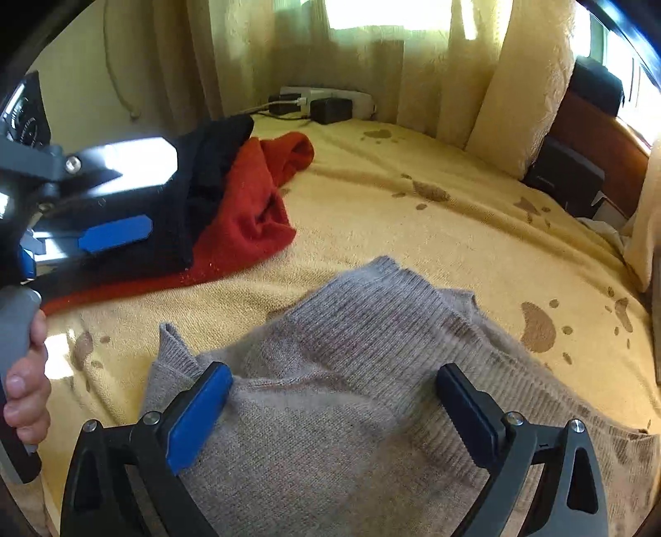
Is pixel <455, 271> nearer to the point the photo was taken from than pixel <478, 184>?
A. Yes
B. No
A.
Is pixel <471, 155> nearer to the point the photo was taken from than pixel <407, 455>?
A. Yes
B. No
B.
Is pixel <508, 362> nearer to the point the photo was taken from than pixel <446, 88>?
A. No
B. Yes
B.
